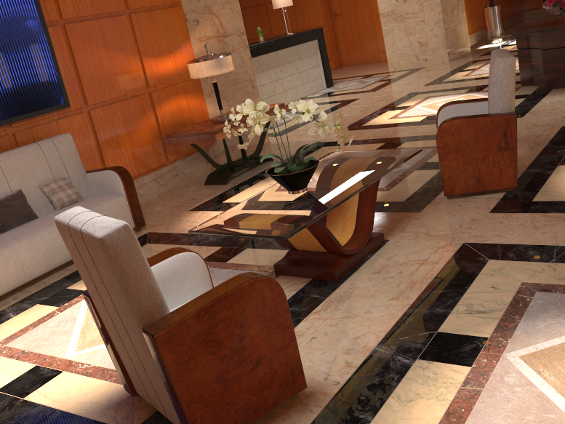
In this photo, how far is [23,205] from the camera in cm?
506

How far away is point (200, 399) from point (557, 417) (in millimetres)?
1280

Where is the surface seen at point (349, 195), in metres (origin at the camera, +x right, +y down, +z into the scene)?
(0.38, -0.10, 3.65)

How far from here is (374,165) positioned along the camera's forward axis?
13.6 ft

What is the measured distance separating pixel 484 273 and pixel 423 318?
54cm

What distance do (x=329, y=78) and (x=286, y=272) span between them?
350 inches

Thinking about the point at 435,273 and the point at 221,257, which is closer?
the point at 435,273

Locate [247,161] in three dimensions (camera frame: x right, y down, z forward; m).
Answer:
(-0.37, -0.54, 6.91)

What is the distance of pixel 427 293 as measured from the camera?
11.1 ft

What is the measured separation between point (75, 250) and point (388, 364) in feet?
4.60

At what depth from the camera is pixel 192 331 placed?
2364 millimetres

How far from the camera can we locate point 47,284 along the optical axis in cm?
484

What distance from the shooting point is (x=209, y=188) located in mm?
6629

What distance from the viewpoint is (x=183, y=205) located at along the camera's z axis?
6.17 m

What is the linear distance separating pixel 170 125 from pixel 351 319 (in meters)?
4.17

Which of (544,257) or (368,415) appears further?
(544,257)

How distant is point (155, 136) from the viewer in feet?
22.0

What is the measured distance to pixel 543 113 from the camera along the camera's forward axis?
262 inches

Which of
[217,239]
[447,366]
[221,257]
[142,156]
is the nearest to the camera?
[447,366]

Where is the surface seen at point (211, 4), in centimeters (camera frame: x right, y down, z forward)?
(-83, -242, 743)

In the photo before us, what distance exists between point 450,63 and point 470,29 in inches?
107

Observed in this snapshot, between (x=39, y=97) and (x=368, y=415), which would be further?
(x=39, y=97)

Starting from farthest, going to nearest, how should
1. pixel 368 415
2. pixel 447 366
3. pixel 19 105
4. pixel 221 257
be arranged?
1. pixel 19 105
2. pixel 221 257
3. pixel 447 366
4. pixel 368 415
